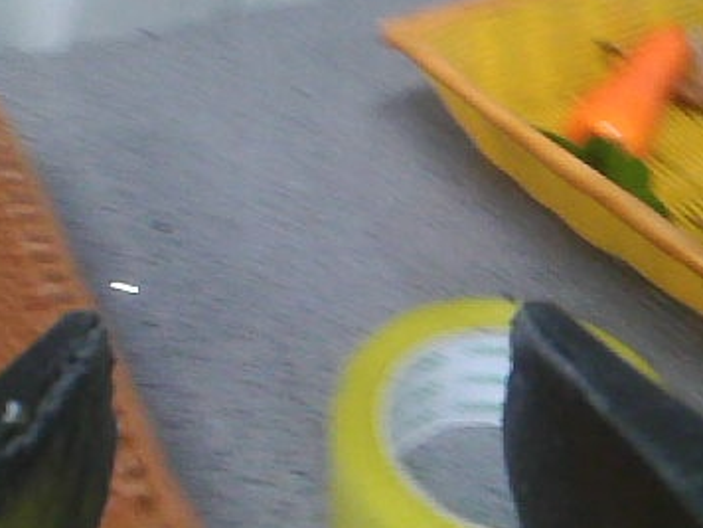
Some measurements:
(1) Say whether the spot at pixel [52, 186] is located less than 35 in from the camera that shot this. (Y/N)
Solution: Y
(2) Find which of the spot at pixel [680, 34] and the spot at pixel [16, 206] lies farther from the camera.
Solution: the spot at pixel [680, 34]
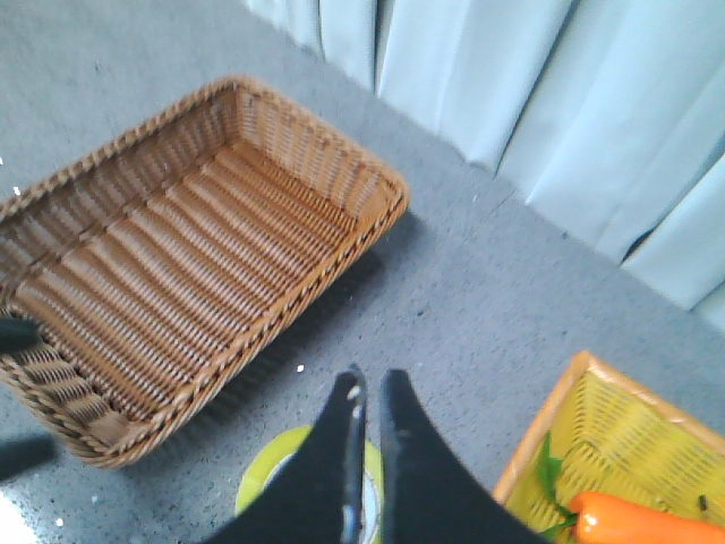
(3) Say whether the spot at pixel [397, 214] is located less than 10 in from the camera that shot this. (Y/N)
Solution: N
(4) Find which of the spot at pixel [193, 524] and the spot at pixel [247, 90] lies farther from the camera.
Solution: the spot at pixel [247, 90]
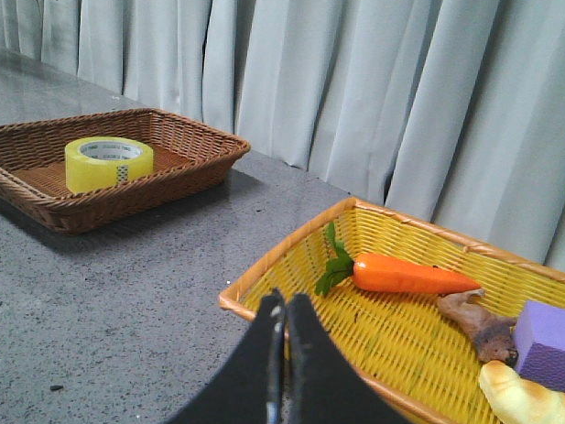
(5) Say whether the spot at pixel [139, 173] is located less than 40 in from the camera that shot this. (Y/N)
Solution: Y
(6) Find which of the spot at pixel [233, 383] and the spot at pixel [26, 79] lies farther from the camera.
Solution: the spot at pixel [26, 79]
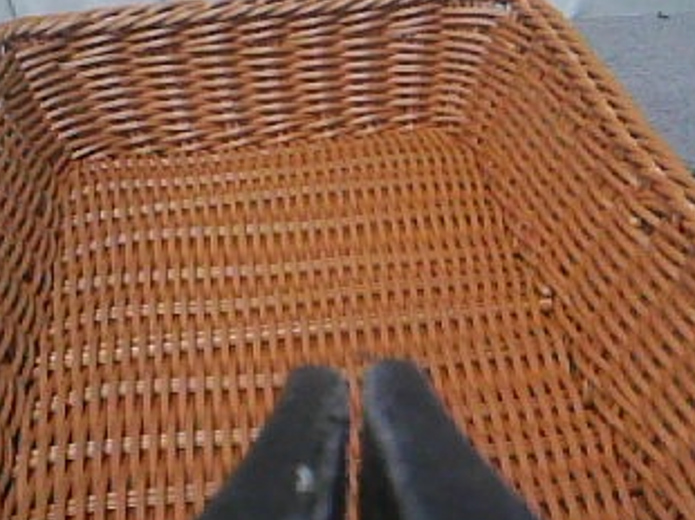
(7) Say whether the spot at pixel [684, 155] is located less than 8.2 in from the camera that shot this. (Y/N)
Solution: N
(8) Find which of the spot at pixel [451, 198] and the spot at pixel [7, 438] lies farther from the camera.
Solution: the spot at pixel [451, 198]
